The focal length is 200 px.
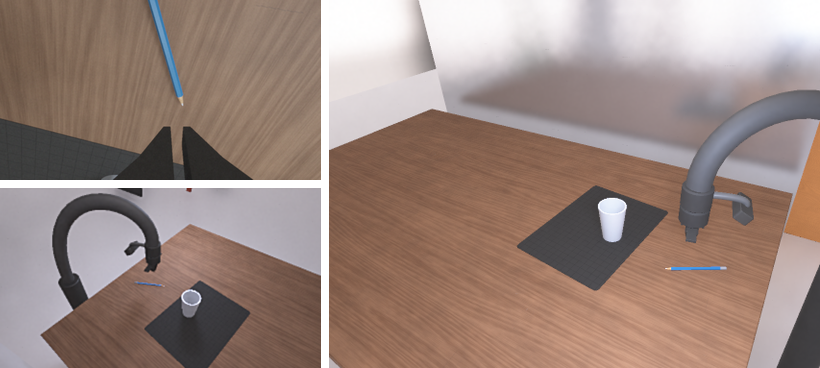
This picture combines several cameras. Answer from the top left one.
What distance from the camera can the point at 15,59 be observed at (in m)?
0.19

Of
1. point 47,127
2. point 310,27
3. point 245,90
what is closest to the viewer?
point 310,27

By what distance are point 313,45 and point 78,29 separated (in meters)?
0.20

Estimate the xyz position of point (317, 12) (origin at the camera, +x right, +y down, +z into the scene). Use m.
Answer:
(0.124, -0.061, 0.160)

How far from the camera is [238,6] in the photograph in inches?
6.23

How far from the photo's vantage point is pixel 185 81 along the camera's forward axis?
0.20 meters

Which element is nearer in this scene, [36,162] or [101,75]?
[101,75]

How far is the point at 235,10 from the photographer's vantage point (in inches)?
6.29

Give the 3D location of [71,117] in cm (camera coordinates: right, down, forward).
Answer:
(-9.7, 3.0, 22.1)

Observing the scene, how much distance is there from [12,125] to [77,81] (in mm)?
103

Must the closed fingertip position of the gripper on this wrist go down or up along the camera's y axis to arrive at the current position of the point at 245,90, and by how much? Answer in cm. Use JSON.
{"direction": "up", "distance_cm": 2.4}

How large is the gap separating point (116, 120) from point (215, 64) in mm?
120

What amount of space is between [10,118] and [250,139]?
0.27m

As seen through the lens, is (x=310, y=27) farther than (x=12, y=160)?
No

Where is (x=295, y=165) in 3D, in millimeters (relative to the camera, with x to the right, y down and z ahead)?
(171, 96, 257)

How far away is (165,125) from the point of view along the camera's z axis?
22.5cm

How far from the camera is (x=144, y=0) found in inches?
6.19

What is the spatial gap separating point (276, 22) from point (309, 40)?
0.04 m

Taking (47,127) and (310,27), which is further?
(47,127)

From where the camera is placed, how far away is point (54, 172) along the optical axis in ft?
0.89

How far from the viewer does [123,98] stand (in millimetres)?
207

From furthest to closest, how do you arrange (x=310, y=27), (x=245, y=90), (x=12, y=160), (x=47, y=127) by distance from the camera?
1. (x=12, y=160)
2. (x=47, y=127)
3. (x=245, y=90)
4. (x=310, y=27)

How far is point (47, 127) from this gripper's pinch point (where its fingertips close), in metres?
0.18

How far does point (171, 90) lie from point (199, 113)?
0.138 ft

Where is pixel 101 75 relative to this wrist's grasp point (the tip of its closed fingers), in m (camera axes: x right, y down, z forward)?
(-0.065, -0.038, 0.083)

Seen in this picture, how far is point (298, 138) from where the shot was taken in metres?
0.23

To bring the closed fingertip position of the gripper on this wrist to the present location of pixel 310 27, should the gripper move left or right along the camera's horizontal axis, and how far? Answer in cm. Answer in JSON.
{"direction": "right", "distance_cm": 11.4}
